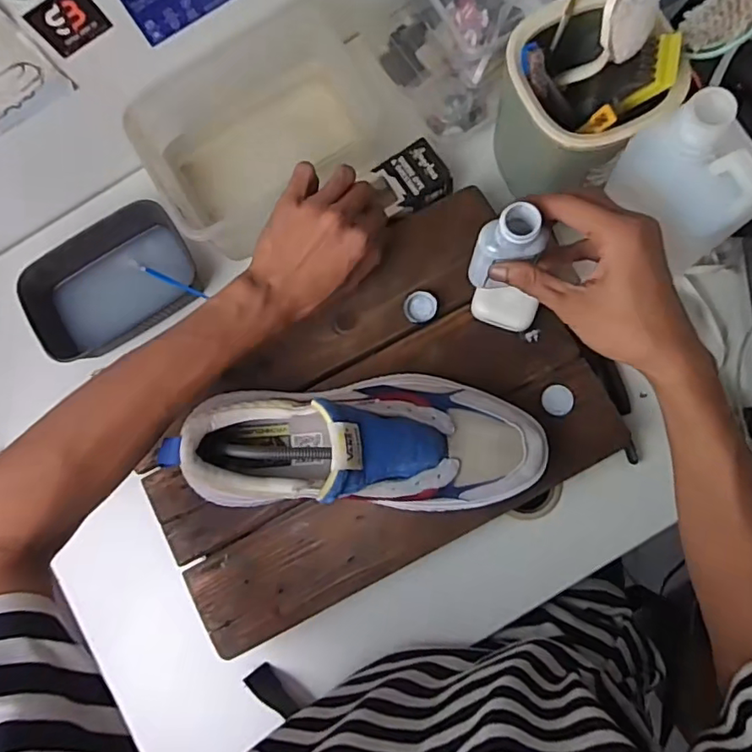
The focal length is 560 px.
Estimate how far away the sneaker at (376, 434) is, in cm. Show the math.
Opposite edges: (160, 444), (547, 444)
True size across the view ≈ 30.2 cm
Size in the image = 547 - 160 = 387 px
Depth = focal length · true size / size in the image = 560 · 30.2 / 387 = 43.7 cm
